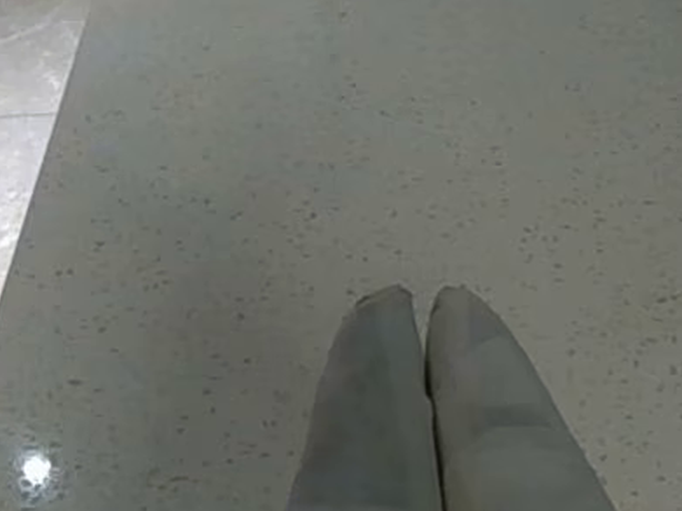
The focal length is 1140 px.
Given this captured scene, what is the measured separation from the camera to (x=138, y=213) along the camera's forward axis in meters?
0.507

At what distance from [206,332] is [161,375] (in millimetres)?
29

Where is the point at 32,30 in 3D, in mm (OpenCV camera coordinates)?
(-722, -520, 2705)

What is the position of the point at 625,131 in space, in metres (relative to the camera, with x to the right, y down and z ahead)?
(0.135, -0.058, 0.551)

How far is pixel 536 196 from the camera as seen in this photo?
51.0 cm

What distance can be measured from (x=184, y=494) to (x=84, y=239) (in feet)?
0.519

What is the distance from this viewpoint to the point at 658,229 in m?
0.488

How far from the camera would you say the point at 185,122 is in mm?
572

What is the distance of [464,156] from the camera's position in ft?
1.769

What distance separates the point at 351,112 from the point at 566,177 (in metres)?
0.116

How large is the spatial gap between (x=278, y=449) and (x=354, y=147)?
0.657 feet

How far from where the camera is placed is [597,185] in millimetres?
514

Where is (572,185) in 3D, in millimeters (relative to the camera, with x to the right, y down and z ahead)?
(103, -30, 515)

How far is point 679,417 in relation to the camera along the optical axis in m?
0.398

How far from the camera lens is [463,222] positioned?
0.495 meters

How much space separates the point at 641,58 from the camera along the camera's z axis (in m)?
0.607
